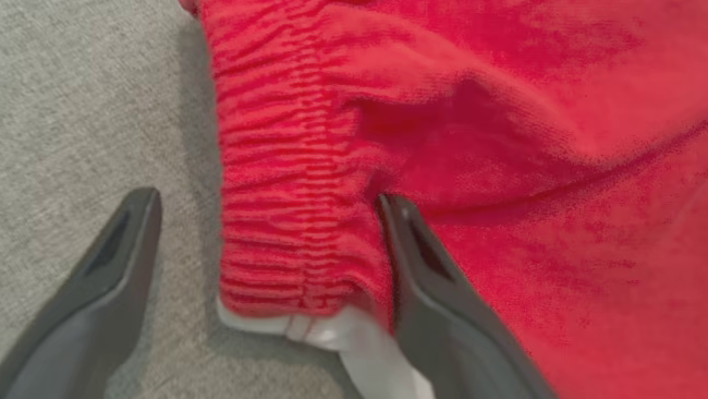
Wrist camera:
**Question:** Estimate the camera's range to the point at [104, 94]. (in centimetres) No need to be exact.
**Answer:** It's about 12 centimetres away.

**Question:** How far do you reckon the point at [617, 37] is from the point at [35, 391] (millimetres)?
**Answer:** Straight line: 122 millimetres.

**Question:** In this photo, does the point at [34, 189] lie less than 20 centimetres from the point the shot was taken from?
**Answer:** yep

